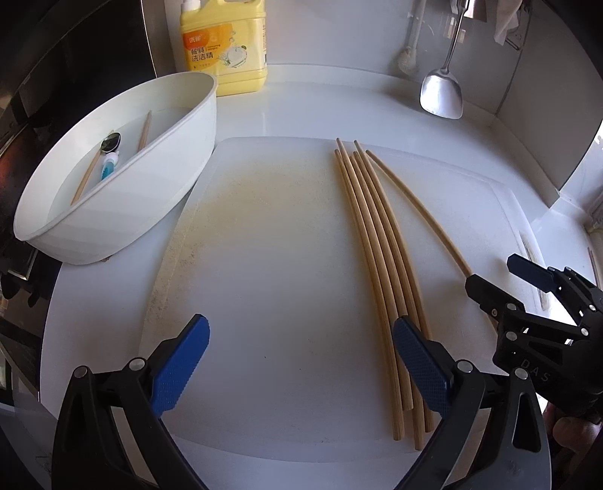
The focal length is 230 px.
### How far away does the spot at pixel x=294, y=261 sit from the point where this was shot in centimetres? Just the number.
15.0

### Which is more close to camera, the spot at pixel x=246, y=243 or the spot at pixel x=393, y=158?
spot at pixel x=246, y=243

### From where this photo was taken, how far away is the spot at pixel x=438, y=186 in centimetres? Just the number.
19.8

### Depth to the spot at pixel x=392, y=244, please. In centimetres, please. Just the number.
15.4

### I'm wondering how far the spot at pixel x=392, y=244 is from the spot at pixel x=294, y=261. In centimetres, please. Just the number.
7.0

